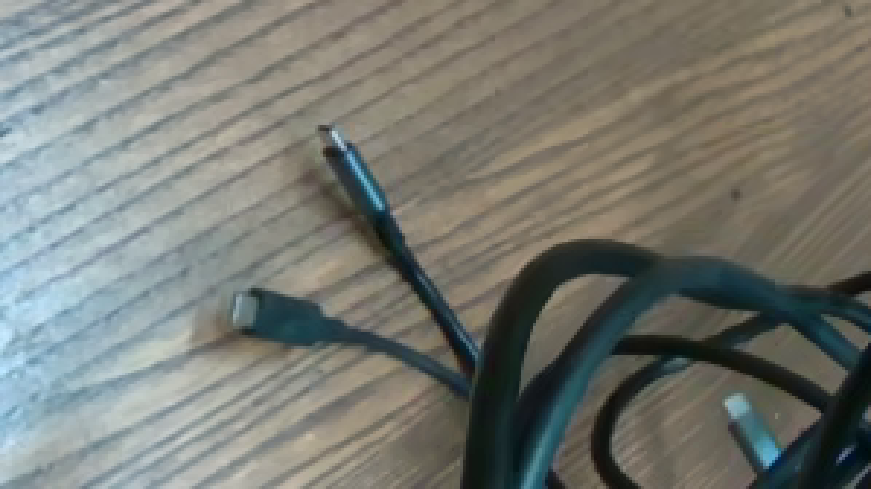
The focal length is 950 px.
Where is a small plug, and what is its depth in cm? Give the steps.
Position in the image: (284, 318)
Opposite edges: (231, 306), (332, 331)
Span in pixels = √((332 − 231)² + (331 − 306)²) = 104 px
Real span ≈ 2.9 cm
Distance = focal length × real span / span in pixels = 950 × 2.9 / 104 = 26.5 cm
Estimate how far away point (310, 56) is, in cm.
28.1
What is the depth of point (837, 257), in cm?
41.8
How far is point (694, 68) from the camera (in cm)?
38.2
